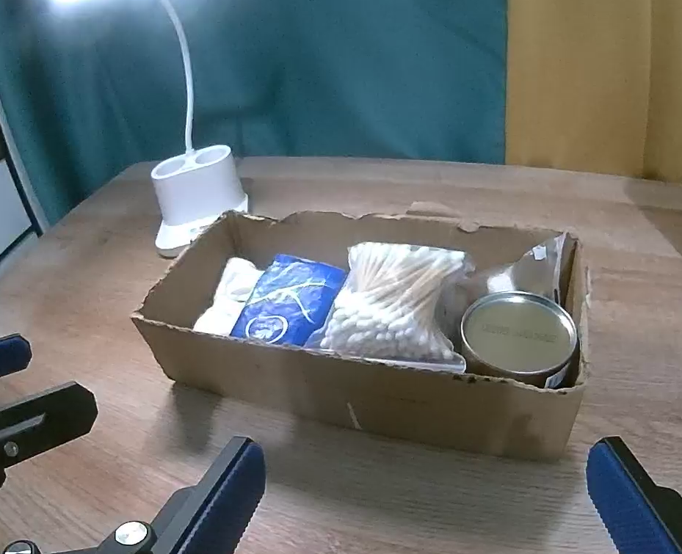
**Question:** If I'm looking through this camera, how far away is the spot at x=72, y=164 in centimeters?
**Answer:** Around 64.0 cm.

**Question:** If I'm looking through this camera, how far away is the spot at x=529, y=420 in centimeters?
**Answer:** Around 17.8 cm.

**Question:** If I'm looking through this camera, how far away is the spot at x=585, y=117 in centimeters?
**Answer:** Around 41.1 cm.

